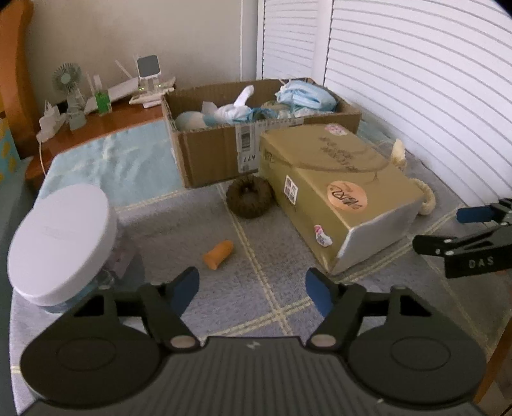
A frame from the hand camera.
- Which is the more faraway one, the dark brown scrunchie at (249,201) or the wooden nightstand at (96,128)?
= wooden nightstand
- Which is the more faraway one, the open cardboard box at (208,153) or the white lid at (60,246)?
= open cardboard box
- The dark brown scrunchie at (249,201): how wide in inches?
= 1.8
